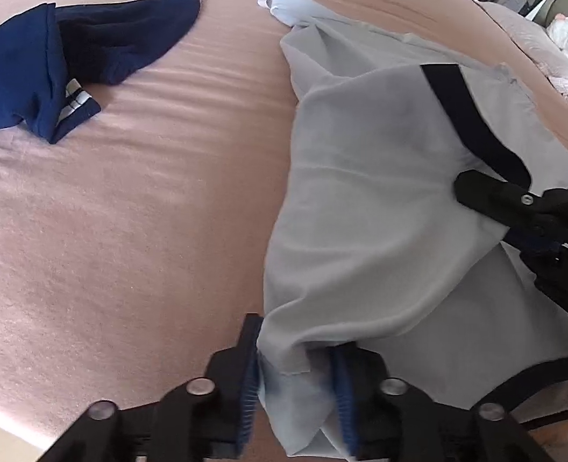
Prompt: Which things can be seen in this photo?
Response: A light grey garment with black trim, a navy piece of clothing, a pinkish sheet and black gripper parts are in view.

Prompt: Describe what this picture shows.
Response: Black gripper fingers are at a light grey garment lying on a pinkish fabric surface, with a navy piece of clothing nearby.

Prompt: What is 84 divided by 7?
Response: 12

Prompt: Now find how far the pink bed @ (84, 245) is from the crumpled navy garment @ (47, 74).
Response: 11.4 centimetres

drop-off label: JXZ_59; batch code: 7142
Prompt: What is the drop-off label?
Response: JXZ_59

